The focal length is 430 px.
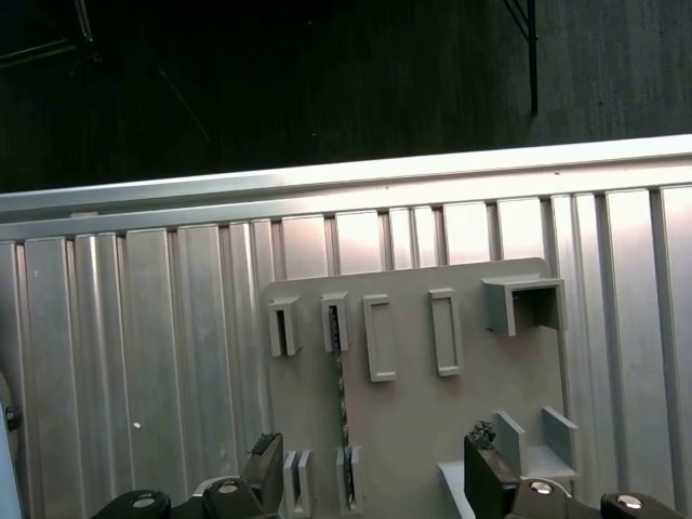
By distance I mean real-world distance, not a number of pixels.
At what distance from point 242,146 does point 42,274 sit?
0.90 m

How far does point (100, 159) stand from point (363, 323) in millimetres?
1141

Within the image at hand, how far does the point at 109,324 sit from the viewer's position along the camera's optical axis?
321mm

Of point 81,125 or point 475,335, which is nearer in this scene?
point 475,335

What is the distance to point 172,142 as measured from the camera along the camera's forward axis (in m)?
1.16

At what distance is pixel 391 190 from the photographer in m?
0.32

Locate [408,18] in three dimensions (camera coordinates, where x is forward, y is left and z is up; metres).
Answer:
(1.155, -0.173, 0.670)

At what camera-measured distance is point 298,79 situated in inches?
45.50

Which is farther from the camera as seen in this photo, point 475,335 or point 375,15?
point 375,15

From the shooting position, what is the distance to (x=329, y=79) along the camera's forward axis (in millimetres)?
1154

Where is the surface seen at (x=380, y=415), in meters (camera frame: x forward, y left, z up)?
(0.309, -0.026, -0.109)

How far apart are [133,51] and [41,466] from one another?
1.18 m

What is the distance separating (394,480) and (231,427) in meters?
0.13

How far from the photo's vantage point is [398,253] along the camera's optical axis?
1.035ft

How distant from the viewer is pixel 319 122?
1.15 metres

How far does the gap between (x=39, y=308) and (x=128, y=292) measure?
0.229 feet

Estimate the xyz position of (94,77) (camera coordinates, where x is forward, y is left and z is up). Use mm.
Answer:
(1165, 687, 517)

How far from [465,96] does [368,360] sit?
103.3 centimetres

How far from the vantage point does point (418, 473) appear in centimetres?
30.9

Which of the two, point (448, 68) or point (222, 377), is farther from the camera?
point (448, 68)

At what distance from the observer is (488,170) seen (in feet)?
1.03
